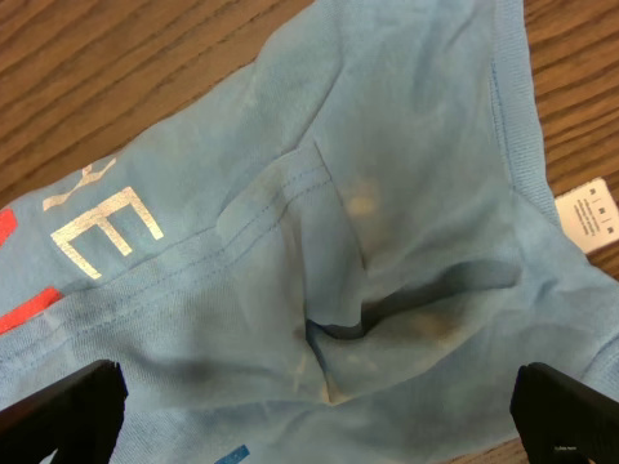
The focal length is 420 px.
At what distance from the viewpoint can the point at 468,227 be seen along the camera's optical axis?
156 millimetres

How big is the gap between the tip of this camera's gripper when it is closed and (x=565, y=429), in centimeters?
4.9

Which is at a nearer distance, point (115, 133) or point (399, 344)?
point (399, 344)

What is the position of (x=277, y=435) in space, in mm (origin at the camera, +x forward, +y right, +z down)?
(177, -13, 86)

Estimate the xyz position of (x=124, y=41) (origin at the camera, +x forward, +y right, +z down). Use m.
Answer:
(0.172, -0.076, -0.078)

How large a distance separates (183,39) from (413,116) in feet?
0.322

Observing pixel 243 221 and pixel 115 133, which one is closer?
pixel 243 221

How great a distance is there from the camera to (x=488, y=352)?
165mm

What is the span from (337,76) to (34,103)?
0.128 metres

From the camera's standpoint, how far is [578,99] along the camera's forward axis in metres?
0.163

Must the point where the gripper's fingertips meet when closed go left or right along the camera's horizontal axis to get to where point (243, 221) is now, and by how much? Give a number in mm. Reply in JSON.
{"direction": "left", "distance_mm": 26}

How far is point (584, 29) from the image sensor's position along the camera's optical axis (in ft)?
0.527

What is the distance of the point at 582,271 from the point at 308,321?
109 millimetres

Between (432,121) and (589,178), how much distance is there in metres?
0.073

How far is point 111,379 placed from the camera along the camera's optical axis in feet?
0.298

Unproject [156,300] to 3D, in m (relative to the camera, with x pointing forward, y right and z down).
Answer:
(0.155, -0.056, 0.025)

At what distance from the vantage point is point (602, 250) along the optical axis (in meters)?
0.169

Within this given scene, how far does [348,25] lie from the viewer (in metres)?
0.147

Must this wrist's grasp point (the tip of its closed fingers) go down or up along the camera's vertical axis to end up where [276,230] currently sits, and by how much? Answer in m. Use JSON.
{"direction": "up", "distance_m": 0.035}

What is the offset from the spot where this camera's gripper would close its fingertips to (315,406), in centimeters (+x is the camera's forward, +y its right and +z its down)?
(7.8, 0.1, 3.8)

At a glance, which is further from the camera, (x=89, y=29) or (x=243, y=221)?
(x=89, y=29)

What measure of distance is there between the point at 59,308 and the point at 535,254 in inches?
7.02

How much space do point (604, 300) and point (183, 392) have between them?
6.52 inches

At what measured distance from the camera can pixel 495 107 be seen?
0.161 metres

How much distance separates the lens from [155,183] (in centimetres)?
14.7
